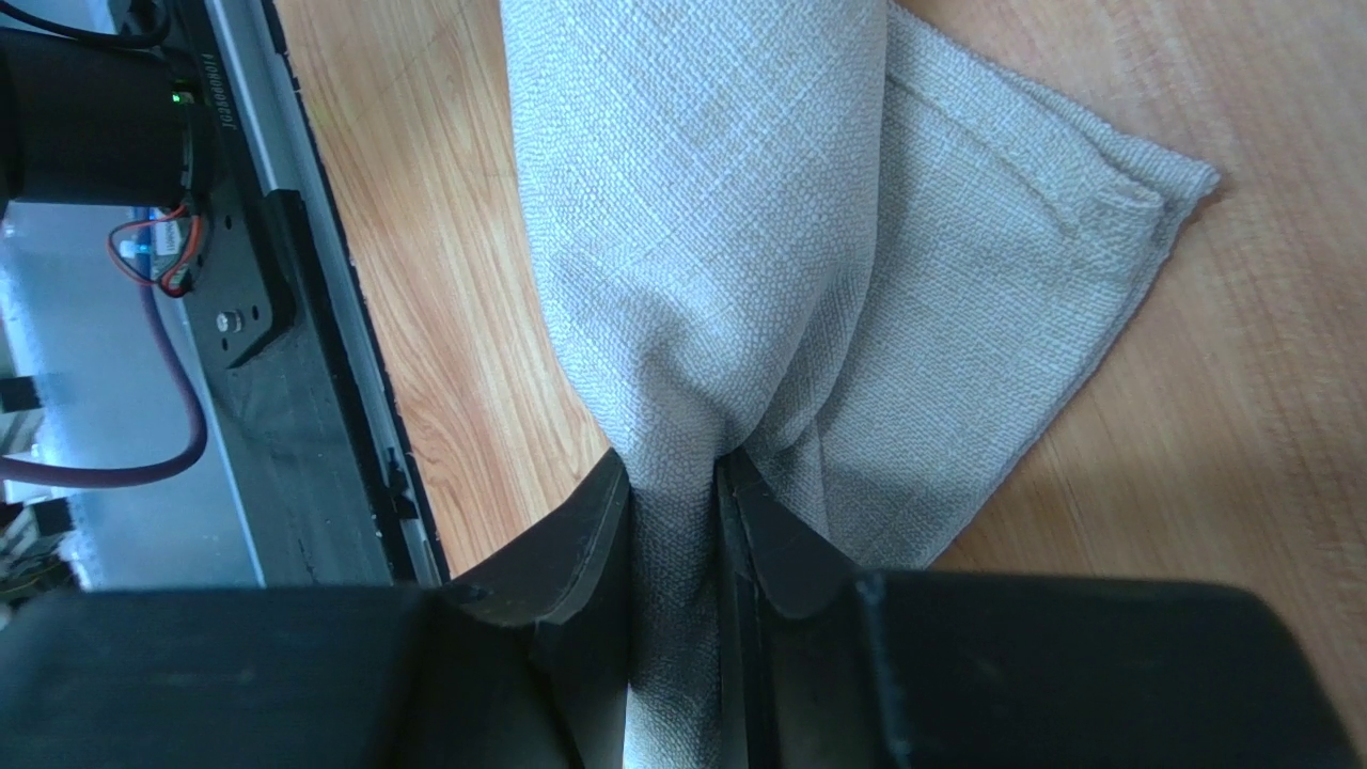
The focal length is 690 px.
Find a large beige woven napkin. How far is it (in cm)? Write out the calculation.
Position in the image: (851, 233)
Endpoints: (577, 388), (1153, 279)
Span in the image = sqrt((1153 - 577)**2 + (388 - 279)**2) = 586 px
Actual span ~ 9.4 cm
Distance from the camera = focal length * actual span / span in the image = 690 * 9.4 / 586 = 11.1 cm
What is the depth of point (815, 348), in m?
0.127
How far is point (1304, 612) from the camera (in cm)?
10.1
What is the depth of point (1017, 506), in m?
0.123
